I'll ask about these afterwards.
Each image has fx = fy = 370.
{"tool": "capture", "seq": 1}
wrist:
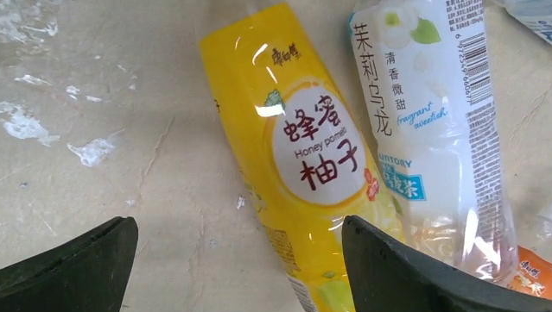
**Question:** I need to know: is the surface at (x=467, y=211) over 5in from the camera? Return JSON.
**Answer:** {"value": true}

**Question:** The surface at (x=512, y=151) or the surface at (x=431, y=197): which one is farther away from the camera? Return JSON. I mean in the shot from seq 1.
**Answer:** {"value": "surface at (x=512, y=151)"}

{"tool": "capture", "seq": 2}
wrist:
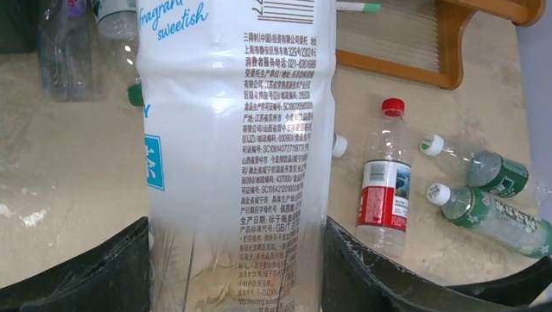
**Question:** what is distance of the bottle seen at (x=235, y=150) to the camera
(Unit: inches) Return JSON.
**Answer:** {"value_in": 3.8}

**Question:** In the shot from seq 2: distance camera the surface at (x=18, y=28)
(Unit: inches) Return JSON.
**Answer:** {"value_in": 14.5}

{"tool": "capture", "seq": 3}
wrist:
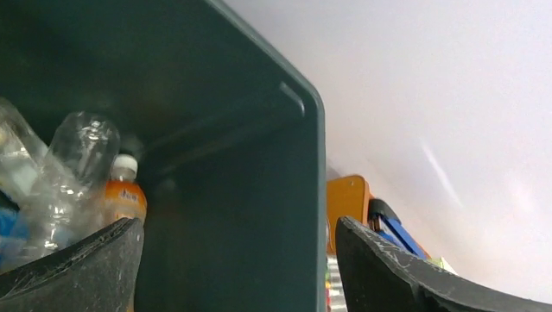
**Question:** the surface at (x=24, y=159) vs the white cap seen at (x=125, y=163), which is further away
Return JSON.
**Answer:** {"value": "white cap seen at (x=125, y=163)"}

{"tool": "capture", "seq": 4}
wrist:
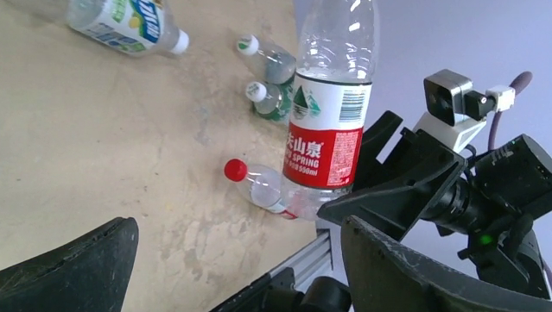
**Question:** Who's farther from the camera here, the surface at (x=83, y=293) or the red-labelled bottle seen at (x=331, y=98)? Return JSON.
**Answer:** {"value": "red-labelled bottle seen at (x=331, y=98)"}

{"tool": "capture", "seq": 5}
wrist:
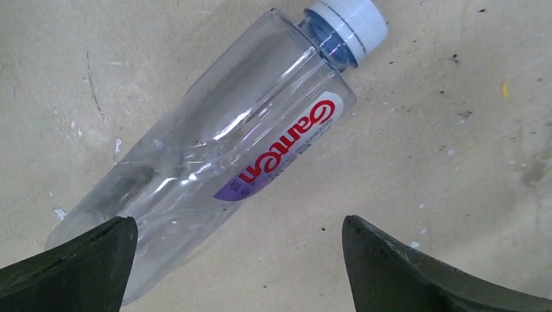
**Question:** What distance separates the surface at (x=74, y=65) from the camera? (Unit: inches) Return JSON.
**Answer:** {"value_in": 7.1}

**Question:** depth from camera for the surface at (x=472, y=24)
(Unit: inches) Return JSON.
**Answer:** {"value_in": 7.7}

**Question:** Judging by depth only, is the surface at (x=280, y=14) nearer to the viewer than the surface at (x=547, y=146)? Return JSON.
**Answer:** {"value": true}

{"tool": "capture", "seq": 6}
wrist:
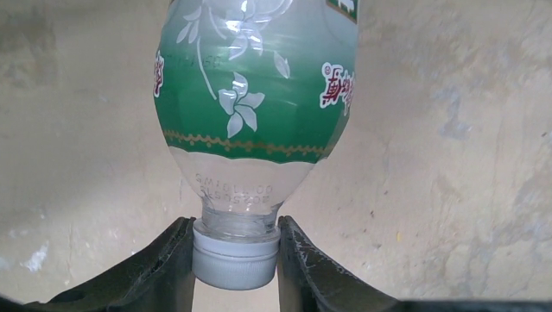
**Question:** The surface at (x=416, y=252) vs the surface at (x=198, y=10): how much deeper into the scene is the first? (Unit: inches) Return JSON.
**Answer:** {"value_in": 10.9}

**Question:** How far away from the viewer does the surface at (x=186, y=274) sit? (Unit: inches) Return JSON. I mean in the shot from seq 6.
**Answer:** {"value_in": 4.5}

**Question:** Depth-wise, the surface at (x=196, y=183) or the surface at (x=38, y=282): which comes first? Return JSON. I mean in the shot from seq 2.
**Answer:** {"value": "surface at (x=38, y=282)"}

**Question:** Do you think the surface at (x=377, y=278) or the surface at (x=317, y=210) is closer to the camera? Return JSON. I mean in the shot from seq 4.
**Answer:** {"value": "surface at (x=377, y=278)"}

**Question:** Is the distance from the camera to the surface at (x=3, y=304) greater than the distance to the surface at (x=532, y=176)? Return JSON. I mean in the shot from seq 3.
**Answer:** {"value": false}

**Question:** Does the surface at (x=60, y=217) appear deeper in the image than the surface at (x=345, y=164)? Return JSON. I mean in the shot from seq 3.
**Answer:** {"value": false}

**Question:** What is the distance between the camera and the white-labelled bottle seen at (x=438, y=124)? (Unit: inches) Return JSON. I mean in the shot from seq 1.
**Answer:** {"value_in": 7.0}

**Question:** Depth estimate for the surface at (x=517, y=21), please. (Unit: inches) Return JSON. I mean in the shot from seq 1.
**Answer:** {"value_in": 10.0}

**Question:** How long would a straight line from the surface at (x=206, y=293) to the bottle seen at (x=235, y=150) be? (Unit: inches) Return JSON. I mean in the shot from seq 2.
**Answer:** {"value_in": 1.8}

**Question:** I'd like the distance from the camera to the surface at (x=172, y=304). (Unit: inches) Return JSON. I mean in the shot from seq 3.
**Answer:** {"value_in": 13.9}

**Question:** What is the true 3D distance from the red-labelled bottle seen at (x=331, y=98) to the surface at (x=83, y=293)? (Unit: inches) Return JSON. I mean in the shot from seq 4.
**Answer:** {"value_in": 8.8}

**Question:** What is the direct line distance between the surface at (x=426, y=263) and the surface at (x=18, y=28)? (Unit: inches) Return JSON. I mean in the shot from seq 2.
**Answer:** {"value_in": 23.9}

